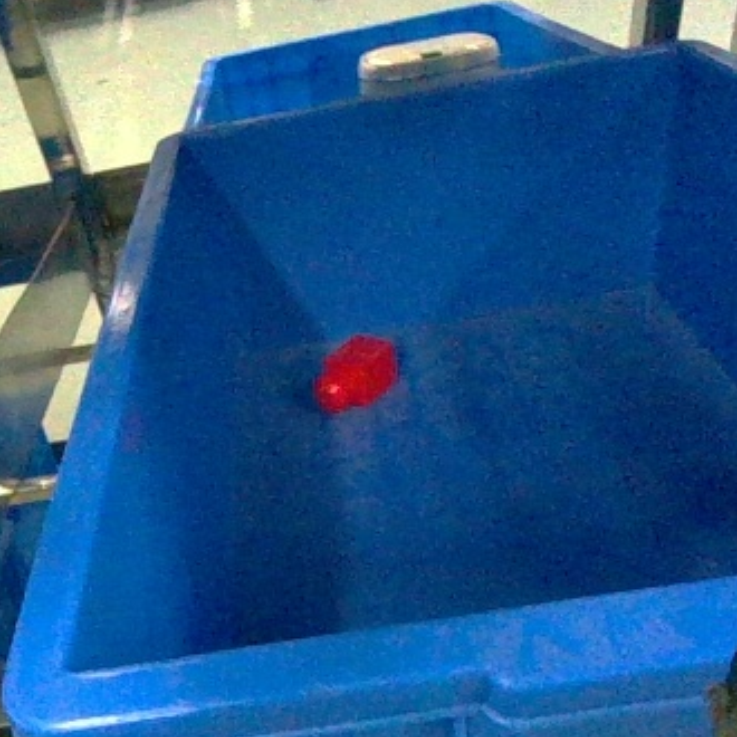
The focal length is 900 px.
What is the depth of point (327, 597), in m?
0.480
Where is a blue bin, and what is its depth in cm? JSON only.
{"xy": [427, 666], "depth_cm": 19.9}
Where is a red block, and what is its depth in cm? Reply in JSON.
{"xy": [358, 374], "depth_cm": 60.2}
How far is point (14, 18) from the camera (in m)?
0.902
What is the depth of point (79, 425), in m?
0.319
